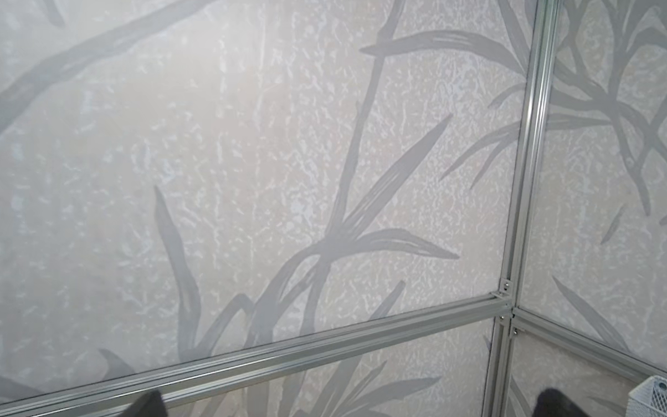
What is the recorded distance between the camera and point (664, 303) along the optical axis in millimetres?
548

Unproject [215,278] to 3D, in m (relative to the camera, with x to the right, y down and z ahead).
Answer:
(-0.143, 0.079, 0.465)

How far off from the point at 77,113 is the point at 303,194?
25.7cm

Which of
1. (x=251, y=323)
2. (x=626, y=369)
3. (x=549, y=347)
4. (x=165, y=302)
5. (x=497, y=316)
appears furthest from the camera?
(x=497, y=316)

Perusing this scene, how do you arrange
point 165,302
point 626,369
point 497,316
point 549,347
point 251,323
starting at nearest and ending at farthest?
1. point 165,302
2. point 251,323
3. point 626,369
4. point 549,347
5. point 497,316

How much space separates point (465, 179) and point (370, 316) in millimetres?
280

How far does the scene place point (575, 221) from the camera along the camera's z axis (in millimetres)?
653

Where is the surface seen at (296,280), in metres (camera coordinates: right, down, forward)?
(-0.050, 0.093, 0.523)

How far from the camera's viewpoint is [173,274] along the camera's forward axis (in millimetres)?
440

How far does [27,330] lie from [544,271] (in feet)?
2.548

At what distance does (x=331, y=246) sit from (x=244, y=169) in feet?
0.539

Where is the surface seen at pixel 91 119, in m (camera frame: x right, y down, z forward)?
(-0.235, -0.082, 0.375)

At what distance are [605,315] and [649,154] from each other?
0.257 meters

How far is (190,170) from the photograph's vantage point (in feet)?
1.409

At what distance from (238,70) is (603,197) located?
0.612 meters

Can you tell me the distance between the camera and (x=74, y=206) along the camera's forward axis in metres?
0.381

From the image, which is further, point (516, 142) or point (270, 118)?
point (516, 142)

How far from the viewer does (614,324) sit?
1.986 ft

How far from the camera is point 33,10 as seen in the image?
33.9cm

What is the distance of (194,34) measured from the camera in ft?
1.328

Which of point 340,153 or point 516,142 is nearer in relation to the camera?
point 340,153

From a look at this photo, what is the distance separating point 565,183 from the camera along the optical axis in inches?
26.28

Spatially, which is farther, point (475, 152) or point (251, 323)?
point (475, 152)
